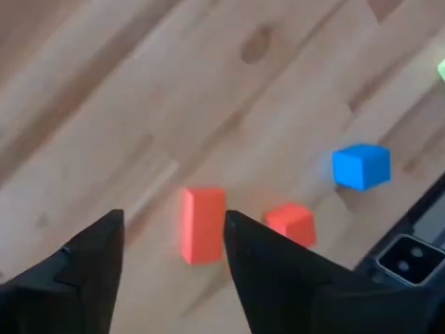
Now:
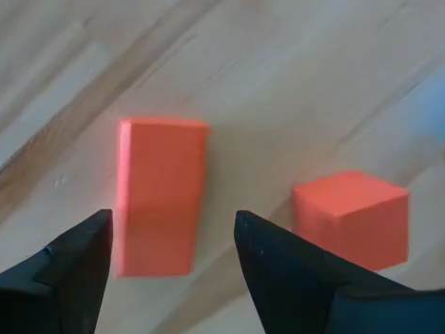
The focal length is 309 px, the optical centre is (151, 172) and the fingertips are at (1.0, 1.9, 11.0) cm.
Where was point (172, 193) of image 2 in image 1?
[211, 223]
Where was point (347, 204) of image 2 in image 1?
[286, 222]
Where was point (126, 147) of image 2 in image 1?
[189, 203]
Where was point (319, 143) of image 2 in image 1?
[274, 191]
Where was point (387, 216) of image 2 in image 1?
[302, 226]
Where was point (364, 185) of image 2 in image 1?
[294, 211]
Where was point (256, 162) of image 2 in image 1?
[246, 203]
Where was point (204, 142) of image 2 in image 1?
[223, 197]
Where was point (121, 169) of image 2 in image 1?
[188, 215]
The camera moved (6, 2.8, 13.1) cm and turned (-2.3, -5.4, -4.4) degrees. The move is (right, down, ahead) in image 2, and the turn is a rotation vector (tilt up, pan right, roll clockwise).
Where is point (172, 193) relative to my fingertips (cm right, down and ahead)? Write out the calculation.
Same point in image 1: (211, 223)
Lens distortion: small
With the camera's turn undone = (211, 223) rotated by (2.3, 5.4, 4.4) degrees = (238, 217)
Parallax in x = 238 - 172 = 66 px
Pixels from centre = 238 - 151 = 87 px
Depth = (focal length * move right - pixels from centre * move ahead) / parallax = (309 * 6 - 87 * 13.1) / 66 = (1854 - 1139.7) / 66 = 714.3 / 66 = 10.8 cm
Right of the camera = (x - centre x) * depth / focal length = (172 - 151) * 10.8 / 309 = 0.7 cm
Down from the camera = (y - centre y) * depth / focal length = (193 - 172) * 10.8 / 309 = 0.7 cm
Offset = (right, down, depth) - fingertips = (0.7, 0.7, 10.8) - (1.0, 1.9, 11.0) = (-0.3, -1.2, -0.2) cm
Between the fingers? maybe
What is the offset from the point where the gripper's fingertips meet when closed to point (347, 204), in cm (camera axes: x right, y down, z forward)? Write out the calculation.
Same point in image 1: (286, 222)
Lens distortion: small
With the camera's turn undone = (286, 222) rotated by (2.3, 5.4, 4.4) degrees = (317, 223)
Parallax in x = 317 - 347 = -30 px
Pixels from centre = 317 - 151 = 166 px
Depth = (focal length * move right - pixels from centre * move ahead) / parallax = (309 * 6 - 166 * 13.1) / (-30) = (1854 - 2174.6) / (-30) = -320.6 / (-30) = 10.7 cm
Right of the camera = (x - centre x) * depth / focal length = (347 - 151) * 10.7 / 309 = 6.8 cm
Down from the camera = (y - centre y) * depth / focal length = (204 - 172) * 10.7 / 309 = 1.1 cm
Offset = (right, down, depth) - fingertips = (6.8, 1.1, 10.7) - (1.0, 1.9, 11.0) = (5.8, -0.8, -0.3) cm
Between the fingers? no
